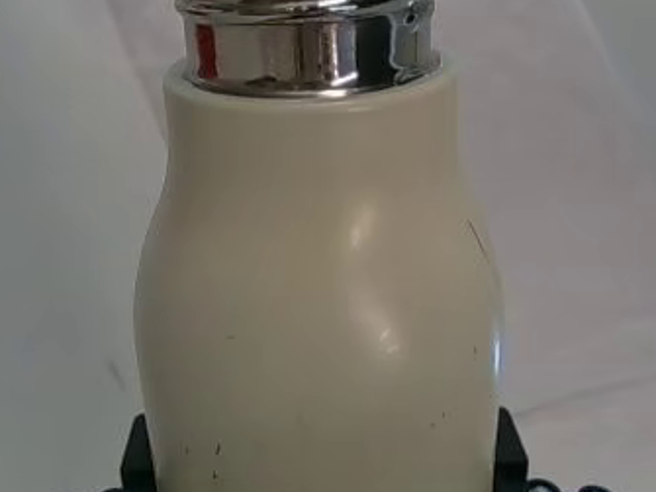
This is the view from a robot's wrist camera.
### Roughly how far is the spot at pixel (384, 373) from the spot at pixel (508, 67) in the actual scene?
456 mm

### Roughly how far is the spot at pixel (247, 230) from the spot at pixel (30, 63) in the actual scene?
356 mm

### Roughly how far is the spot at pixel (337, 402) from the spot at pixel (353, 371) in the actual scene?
6 mm

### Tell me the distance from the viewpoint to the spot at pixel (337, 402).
127 mm

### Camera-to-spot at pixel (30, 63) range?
425 mm

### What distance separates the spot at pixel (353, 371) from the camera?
126 mm

